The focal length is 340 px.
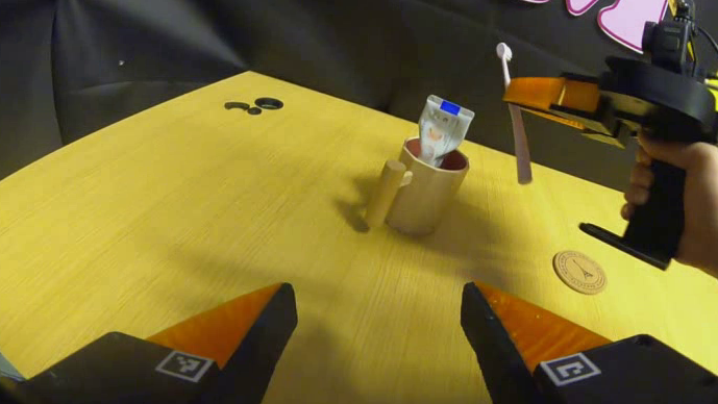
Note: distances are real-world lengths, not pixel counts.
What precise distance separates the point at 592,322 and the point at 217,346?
383 mm

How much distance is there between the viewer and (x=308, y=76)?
0.64 meters

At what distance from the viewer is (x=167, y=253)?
0.890ft

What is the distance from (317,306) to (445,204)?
185 millimetres

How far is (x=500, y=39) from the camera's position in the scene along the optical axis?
452mm

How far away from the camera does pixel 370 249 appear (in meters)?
0.34

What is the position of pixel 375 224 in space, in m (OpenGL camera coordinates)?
(0.017, -0.027, -0.353)

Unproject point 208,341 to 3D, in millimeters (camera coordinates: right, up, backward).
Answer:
(-52, -58, -100)

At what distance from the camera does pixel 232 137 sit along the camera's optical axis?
45.5 cm

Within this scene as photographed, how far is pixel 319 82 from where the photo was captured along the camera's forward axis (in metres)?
0.64

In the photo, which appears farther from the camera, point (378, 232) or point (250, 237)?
point (378, 232)

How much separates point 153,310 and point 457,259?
1.005 ft

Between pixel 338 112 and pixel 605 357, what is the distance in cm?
60.4

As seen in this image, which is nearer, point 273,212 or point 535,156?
point 273,212

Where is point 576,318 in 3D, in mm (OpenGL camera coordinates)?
(237, -164, -299)

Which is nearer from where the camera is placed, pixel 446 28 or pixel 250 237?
pixel 250 237

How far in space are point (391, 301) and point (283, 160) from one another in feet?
0.84

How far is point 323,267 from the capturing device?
31.2cm

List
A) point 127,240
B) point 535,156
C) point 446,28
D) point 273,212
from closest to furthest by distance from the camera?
1. point 127,240
2. point 273,212
3. point 446,28
4. point 535,156

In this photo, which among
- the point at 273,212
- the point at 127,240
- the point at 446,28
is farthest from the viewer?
the point at 446,28

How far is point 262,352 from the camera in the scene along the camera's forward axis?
110 millimetres

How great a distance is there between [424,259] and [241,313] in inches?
9.99

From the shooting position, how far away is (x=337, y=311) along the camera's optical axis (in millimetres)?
273
